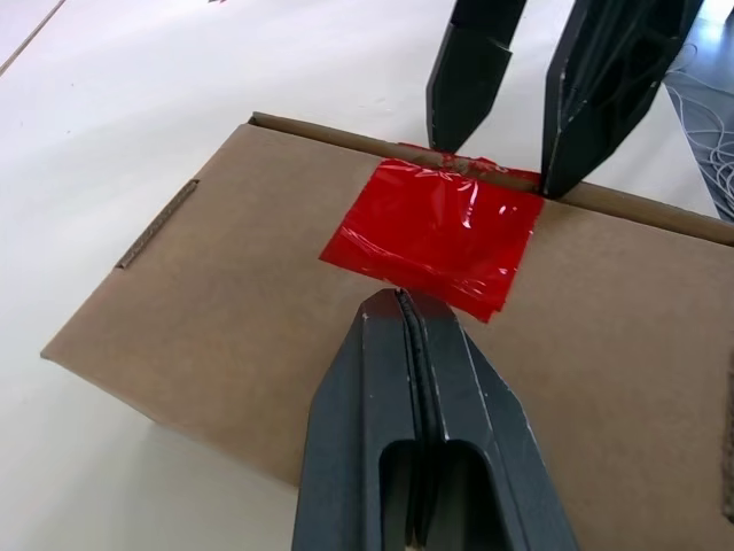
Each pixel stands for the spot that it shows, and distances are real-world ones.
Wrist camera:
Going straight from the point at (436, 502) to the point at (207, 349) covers 64 millimeters.
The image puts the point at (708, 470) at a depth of 79 millimeters.
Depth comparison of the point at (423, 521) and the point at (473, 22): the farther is the point at (473, 22).
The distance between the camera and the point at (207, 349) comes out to 103 millimeters.
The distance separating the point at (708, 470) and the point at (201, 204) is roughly 132 millimeters.
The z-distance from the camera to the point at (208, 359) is 101 millimeters.
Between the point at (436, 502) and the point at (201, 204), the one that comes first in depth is the point at (436, 502).
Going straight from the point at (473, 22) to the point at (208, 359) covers 128 millimeters.
